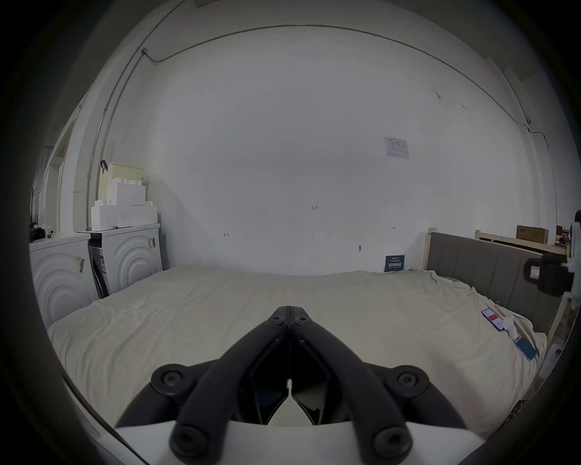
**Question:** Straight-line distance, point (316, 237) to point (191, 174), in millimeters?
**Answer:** 1117mm.

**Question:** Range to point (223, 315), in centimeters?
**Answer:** 60cm.

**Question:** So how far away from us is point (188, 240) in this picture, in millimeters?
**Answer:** 1254mm.

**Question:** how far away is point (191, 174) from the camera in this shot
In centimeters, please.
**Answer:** 120cm.

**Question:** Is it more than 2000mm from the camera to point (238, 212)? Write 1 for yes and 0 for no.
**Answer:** 0

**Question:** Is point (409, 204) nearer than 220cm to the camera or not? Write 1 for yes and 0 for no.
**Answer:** 1

